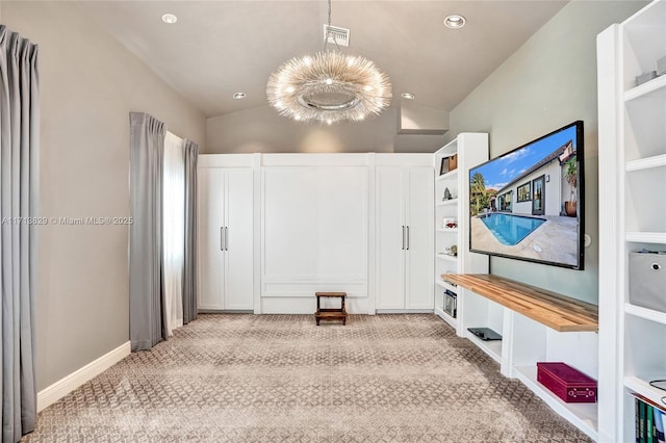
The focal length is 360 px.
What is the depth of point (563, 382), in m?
2.266
